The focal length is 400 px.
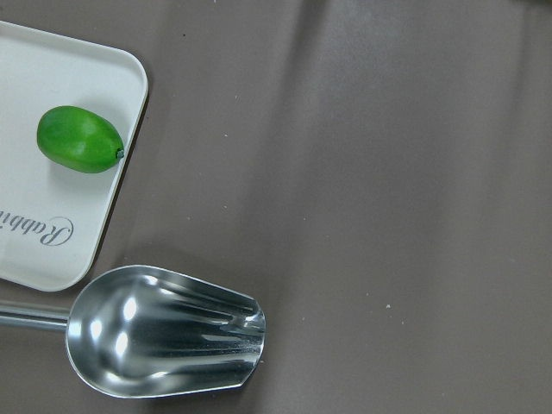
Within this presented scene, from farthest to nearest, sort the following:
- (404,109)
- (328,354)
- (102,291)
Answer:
(404,109) > (328,354) > (102,291)

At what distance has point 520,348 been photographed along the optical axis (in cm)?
32.4

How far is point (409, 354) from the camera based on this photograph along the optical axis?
328 millimetres

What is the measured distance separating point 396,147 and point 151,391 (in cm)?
28.6

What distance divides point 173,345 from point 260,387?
0.079 m

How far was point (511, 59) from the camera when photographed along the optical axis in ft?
1.168

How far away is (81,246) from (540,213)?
396 millimetres

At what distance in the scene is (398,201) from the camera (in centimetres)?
34.5

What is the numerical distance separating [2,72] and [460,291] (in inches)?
18.12

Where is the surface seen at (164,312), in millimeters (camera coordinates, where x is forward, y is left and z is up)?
(322, 91, -86)

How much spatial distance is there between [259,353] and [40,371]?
0.188m

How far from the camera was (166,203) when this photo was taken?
13.93 inches

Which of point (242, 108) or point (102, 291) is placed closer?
point (102, 291)

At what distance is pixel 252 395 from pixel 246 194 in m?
0.168

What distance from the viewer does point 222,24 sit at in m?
0.373

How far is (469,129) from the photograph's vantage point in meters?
0.350

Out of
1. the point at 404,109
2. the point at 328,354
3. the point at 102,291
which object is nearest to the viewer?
the point at 102,291

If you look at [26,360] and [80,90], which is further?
[80,90]

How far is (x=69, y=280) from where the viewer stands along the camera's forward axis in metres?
0.346

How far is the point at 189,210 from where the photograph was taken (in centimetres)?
35.2

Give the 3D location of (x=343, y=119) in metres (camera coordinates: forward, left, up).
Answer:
(0.356, -0.059, 0.077)

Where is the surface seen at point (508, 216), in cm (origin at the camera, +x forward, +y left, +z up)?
(33.9, -19.7, -0.9)

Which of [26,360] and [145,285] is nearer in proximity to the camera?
[145,285]
